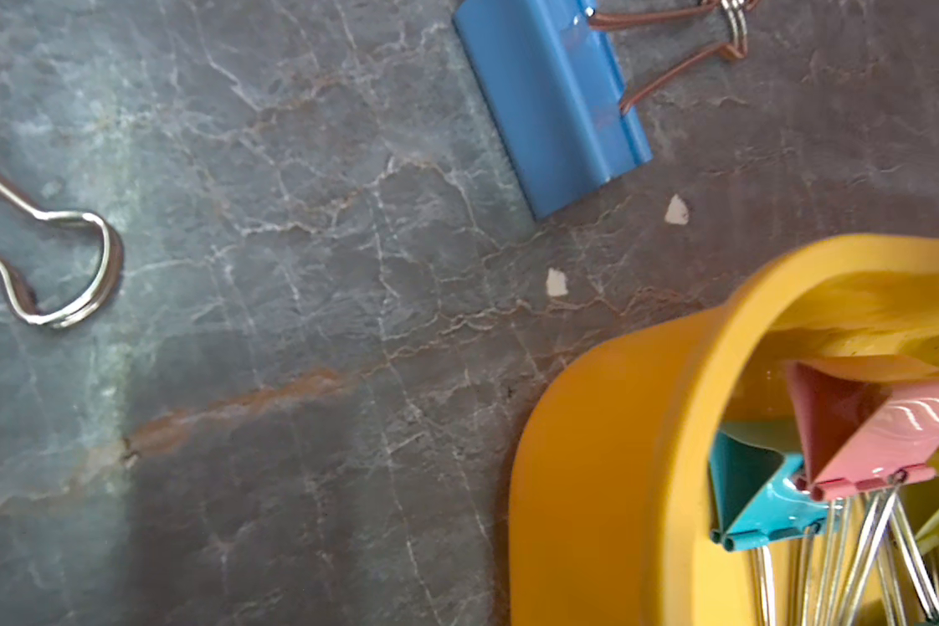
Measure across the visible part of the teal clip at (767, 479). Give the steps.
Physical size ≈ 3.2 cm
Edge pixels: (766, 422), (769, 542)
Apparent size = √((769 - 766)² + (542 - 422)²) = 120 px
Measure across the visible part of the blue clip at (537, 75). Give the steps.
Physical size ≈ 3.4 cm
Edge pixels: (484, 97), (611, 45)
Apparent size = √((611 - 484)² + (97 - 45)²) = 137 px
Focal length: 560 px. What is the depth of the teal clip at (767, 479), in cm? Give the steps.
Distance from the camera = focal length · physical size / apparent size = 560 · 3.2 / 120 = 14.9 cm
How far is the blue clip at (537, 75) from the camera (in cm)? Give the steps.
Distance from the camera = focal length · physical size / apparent size = 560 · 3.4 / 137 = 13.9 cm
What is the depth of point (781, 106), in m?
0.18
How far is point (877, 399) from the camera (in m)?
0.13
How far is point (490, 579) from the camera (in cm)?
13.9
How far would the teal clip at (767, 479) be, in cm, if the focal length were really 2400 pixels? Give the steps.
Distance from the camera = focal length · physical size / apparent size = 2400 · 3.2 / 120 = 64.0 cm
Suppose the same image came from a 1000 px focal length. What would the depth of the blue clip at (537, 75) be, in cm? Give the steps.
Distance from the camera = focal length · physical size / apparent size = 1000 · 3.4 / 137 = 24.8 cm
